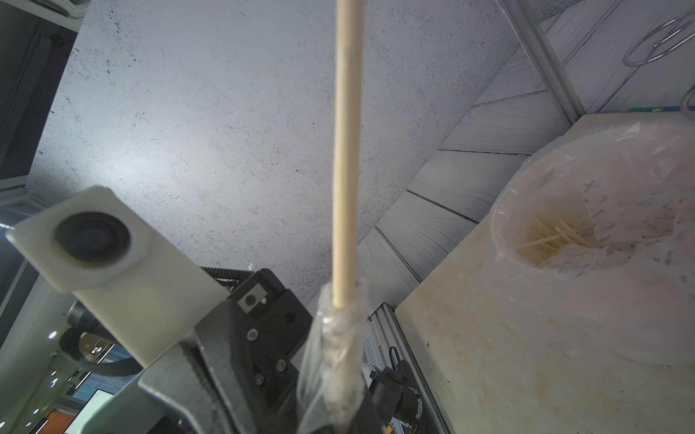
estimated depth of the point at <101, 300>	10.3 centimetres.
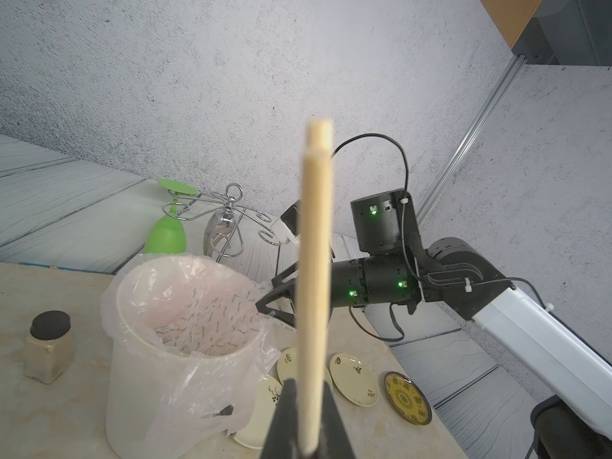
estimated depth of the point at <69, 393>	38.1 centimetres.
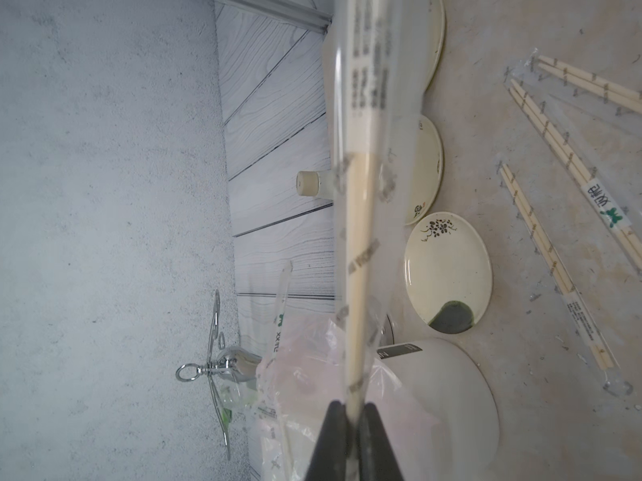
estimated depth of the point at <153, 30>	60.7 centimetres.
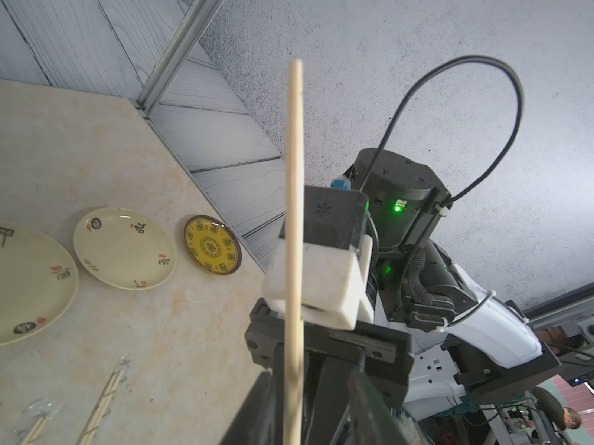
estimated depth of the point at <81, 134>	49.4 centimetres.
